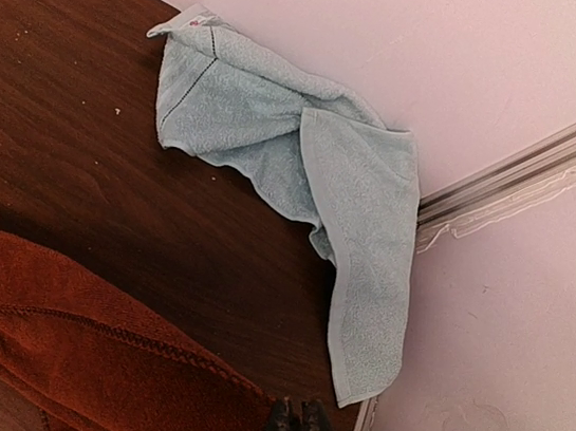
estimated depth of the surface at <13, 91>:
23.0 cm
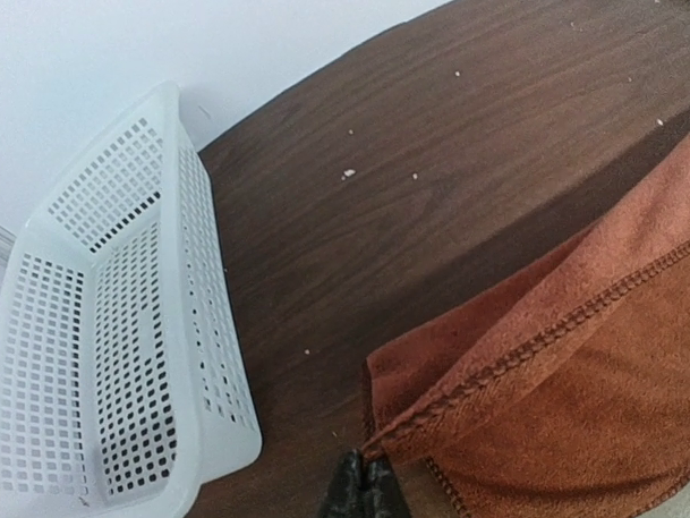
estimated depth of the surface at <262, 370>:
24.6 cm
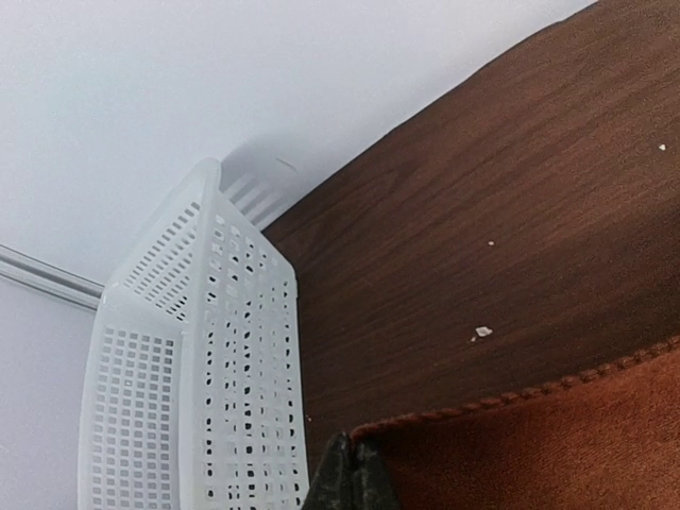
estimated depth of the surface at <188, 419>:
12.3 cm
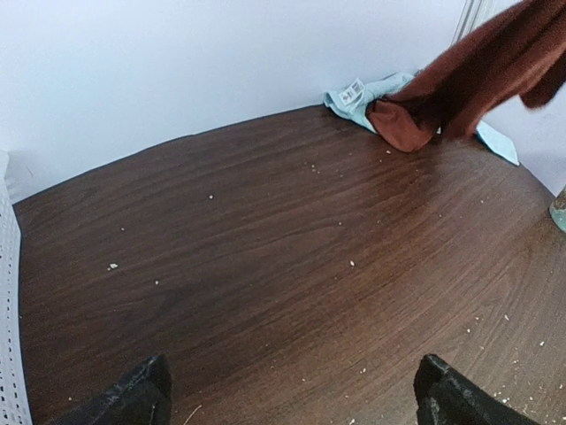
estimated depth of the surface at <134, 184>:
34.4 cm
